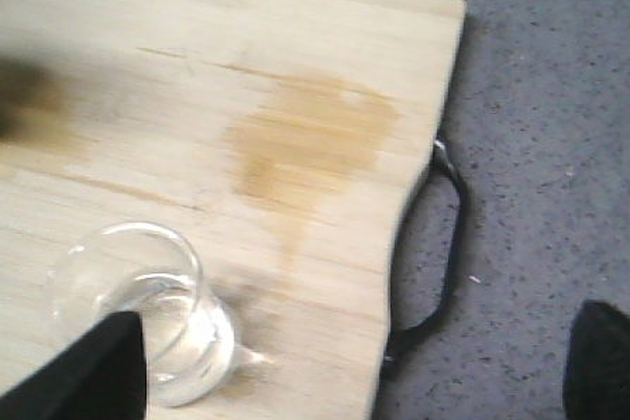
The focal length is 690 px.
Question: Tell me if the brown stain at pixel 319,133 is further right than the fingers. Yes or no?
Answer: no

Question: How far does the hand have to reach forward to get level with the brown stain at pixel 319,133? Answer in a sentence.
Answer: For the fingertips to be even with the brown stain at pixel 319,133, the arm must advance 200 millimeters.

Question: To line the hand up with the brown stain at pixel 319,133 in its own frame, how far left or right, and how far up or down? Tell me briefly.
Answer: Go 19 millimeters left and 24 millimeters down.

